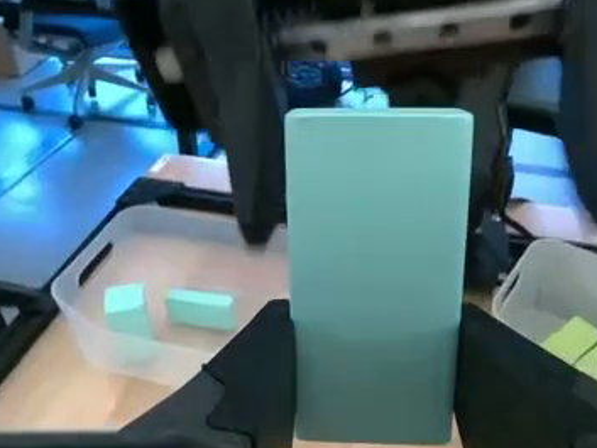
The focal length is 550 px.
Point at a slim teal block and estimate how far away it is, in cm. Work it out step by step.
Location: (377, 161)
Edges: (290, 276), (462, 276)
Apparent span = 462 - 290 = 172 px
Real span ≈ 2.9 cm
Depth = focal length · real span / apparent span = 550 · 2.9 / 172 = 9.3 cm
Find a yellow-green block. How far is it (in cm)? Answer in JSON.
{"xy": [577, 337], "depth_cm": 47.7}
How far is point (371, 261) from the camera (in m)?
0.091
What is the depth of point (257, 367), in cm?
7.6
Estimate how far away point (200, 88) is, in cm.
17.8
